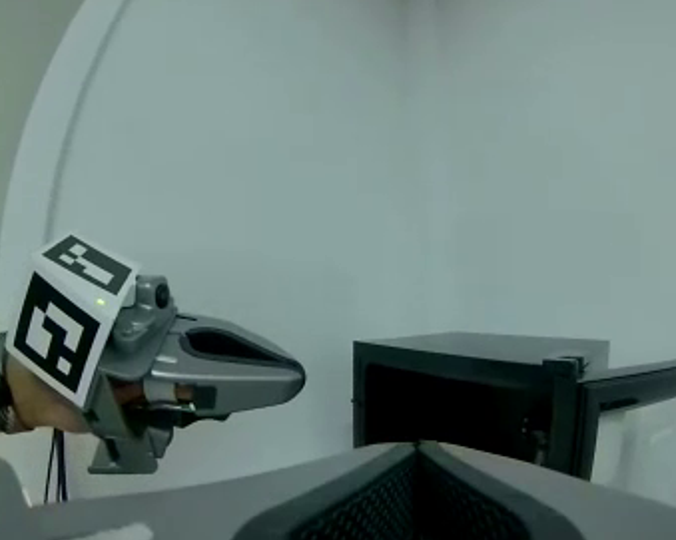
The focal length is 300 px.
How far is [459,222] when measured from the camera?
90.1 cm

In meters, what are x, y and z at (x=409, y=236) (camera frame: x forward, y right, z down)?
(1.017, 0.242, -0.120)

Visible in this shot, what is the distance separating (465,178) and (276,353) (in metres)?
0.880

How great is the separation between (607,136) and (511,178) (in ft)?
0.955

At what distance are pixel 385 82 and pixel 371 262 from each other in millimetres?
679

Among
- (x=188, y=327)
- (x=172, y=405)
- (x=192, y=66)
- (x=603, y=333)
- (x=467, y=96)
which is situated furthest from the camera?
(x=467, y=96)

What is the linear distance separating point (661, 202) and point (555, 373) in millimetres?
609

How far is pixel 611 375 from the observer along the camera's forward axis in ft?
0.690

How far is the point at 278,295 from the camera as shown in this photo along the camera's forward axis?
77.7cm

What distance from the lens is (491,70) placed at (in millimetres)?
840

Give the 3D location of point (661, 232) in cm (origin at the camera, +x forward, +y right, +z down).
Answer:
(43.2, 70.8, -11.0)

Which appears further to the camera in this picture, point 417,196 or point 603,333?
point 417,196

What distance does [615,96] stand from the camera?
52.1 centimetres

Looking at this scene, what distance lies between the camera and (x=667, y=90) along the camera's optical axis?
406 millimetres

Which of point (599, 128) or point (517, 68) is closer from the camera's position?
point (599, 128)

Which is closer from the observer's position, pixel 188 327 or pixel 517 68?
pixel 188 327

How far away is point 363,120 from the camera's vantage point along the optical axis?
3.173ft

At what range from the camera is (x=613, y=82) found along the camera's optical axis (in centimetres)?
52.4

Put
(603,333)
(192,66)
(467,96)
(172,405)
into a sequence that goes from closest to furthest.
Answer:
(172,405) → (603,333) → (192,66) → (467,96)

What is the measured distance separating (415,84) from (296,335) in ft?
3.441

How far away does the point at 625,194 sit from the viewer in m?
0.507

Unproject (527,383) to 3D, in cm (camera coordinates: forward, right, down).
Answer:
(28.9, 21.7, 13.4)

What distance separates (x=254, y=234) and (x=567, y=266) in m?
0.794
